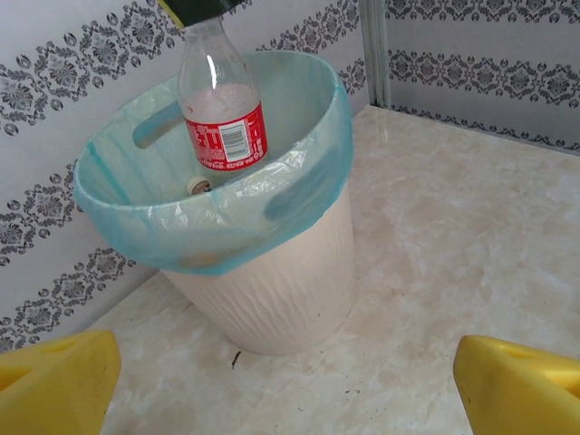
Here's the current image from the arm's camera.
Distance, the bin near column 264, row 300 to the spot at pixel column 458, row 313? 0.256m
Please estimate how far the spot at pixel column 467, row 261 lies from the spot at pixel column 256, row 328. 0.306m
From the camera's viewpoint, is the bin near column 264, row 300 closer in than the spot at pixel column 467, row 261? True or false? True
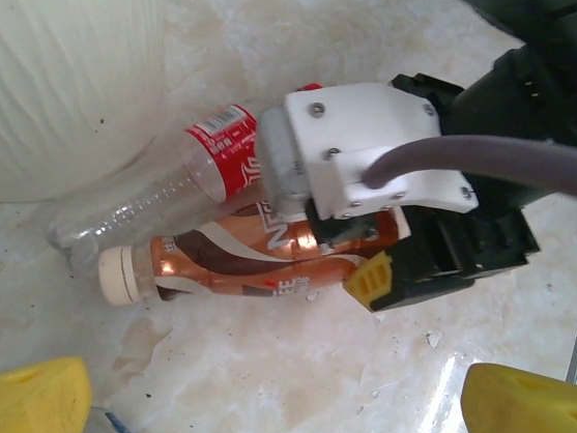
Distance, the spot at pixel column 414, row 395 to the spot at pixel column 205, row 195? 0.220m
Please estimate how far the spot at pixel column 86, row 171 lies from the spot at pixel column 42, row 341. 0.125m
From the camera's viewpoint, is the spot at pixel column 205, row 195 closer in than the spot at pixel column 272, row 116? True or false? False
